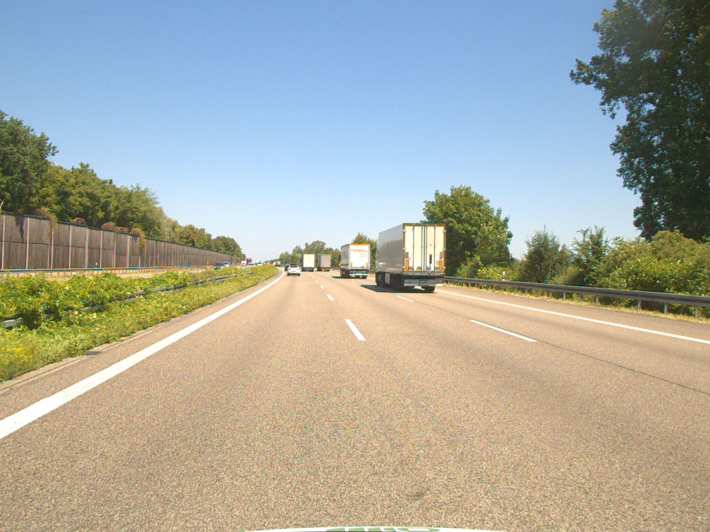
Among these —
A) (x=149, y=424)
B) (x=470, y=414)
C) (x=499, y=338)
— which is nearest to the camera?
(x=149, y=424)

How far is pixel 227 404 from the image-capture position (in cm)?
784

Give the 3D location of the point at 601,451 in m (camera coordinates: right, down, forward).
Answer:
(2.06, 1.48, 6.04)

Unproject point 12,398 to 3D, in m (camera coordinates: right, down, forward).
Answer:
(-3.83, 1.42, 7.97)

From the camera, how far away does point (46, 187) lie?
74.2m

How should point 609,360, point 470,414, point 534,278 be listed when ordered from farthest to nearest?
point 534,278
point 609,360
point 470,414

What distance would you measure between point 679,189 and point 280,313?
42.8 m

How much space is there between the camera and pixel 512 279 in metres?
48.2

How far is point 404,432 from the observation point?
21.6 ft

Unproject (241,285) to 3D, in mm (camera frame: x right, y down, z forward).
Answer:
(-6890, 1118, 43462)

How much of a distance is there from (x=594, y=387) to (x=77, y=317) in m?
10.7

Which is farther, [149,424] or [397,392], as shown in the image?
[397,392]

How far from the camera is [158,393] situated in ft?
27.7

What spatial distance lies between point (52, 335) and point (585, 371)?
924cm

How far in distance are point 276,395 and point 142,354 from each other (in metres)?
4.63

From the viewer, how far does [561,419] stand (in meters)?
7.30

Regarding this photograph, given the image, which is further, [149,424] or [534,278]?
[534,278]

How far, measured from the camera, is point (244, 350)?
1281 cm

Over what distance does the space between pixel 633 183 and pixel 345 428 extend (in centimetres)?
6392

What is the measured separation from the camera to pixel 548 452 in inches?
238

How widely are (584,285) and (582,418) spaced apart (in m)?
25.9

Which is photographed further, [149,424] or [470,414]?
[470,414]

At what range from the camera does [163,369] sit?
34.2 ft
